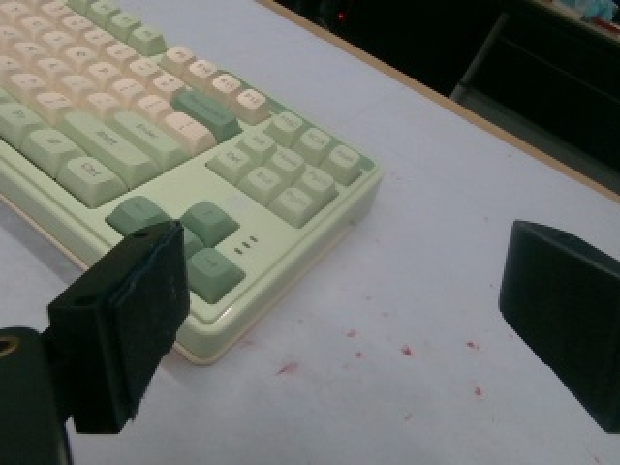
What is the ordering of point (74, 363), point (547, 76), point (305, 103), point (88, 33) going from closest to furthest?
1. point (74, 363)
2. point (88, 33)
3. point (305, 103)
4. point (547, 76)

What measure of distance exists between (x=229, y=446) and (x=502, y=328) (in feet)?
0.527

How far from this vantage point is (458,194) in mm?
321

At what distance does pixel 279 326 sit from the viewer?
18.4 centimetres

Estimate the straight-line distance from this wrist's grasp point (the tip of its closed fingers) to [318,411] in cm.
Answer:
8.0

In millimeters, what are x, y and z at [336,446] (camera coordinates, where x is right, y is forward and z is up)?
(10, 154, -79)

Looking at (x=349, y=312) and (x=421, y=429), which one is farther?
(x=349, y=312)

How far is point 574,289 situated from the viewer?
0.256ft

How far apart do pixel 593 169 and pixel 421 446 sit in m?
1.694

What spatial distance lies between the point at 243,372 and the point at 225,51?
305 millimetres

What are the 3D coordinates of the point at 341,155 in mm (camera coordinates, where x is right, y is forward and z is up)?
(17, 226, 41)

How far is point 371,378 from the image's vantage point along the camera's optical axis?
180 mm

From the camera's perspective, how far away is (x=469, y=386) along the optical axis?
7.63 inches

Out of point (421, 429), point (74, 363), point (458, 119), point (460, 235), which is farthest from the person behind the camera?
point (458, 119)

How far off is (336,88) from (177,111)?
20.3 centimetres

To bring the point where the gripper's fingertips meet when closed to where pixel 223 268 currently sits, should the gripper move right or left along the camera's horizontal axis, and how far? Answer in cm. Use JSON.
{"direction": "left", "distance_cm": 4.2}

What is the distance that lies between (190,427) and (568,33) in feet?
4.142

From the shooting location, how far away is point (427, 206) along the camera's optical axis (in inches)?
11.59

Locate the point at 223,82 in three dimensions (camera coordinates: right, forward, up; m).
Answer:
(-0.050, 0.244, 0.087)

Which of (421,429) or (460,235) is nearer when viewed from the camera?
(421,429)

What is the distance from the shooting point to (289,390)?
16.4 cm

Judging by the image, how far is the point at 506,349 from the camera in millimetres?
219

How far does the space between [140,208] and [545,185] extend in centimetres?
36.3

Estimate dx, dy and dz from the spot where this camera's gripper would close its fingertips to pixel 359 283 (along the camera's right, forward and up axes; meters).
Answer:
(0.016, 0.106, -0.020)

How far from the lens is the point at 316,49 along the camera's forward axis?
1.475ft

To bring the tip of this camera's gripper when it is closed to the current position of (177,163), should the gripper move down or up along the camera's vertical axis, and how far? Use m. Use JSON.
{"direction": "up", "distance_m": 0.039}

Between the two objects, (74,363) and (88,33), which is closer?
(74,363)
